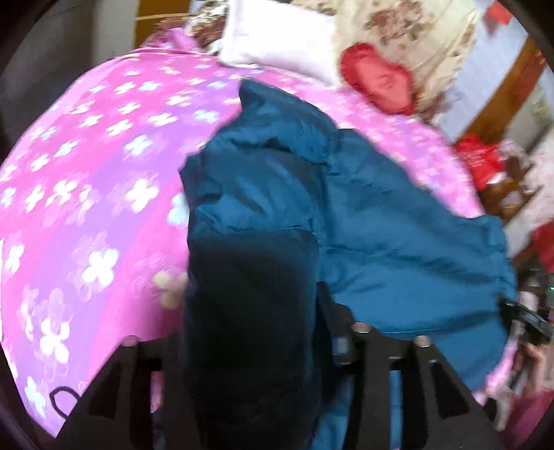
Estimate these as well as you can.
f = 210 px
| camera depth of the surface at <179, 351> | 2.5 inches |
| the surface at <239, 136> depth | 5.7 inches |
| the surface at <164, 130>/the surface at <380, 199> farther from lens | The surface at <164, 130> |
